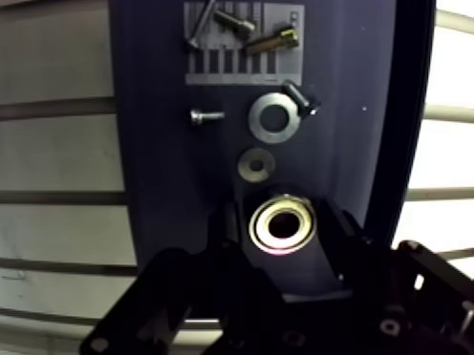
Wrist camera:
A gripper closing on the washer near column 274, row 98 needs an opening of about 2.3 cm.
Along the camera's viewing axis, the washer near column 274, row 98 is 15.4 cm out.
